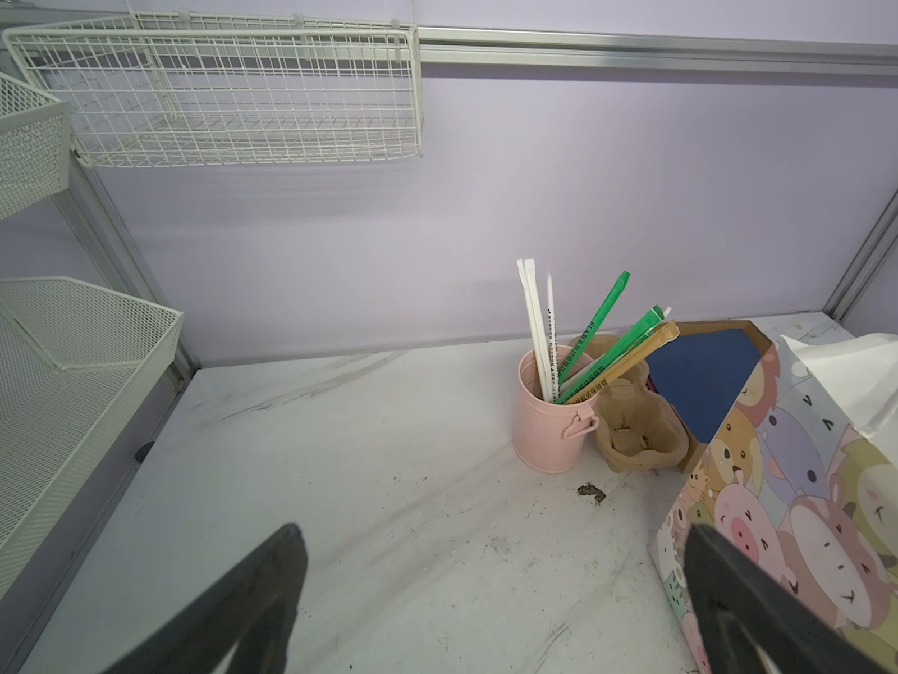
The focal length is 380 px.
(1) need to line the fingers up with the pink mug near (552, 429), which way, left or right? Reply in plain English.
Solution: My answer: right.
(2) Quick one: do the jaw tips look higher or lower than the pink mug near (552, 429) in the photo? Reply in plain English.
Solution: The jaw tips are lower in the photo.
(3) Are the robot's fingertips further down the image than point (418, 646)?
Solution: No.
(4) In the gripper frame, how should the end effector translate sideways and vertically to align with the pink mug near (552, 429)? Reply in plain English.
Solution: Shift 63 mm right and 187 mm down.
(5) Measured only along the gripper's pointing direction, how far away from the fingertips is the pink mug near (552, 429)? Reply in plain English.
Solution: The pink mug near (552, 429) is 264 mm ahead.
